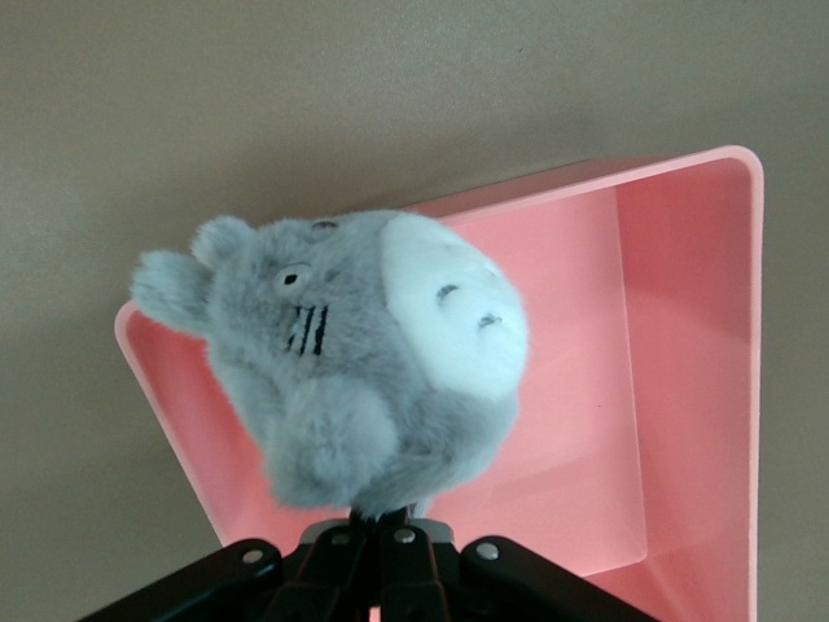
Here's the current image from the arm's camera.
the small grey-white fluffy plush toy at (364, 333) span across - 7 centimeters
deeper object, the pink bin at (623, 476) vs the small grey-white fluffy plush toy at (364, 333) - the pink bin
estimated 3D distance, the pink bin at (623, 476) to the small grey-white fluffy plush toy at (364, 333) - 29 centimeters
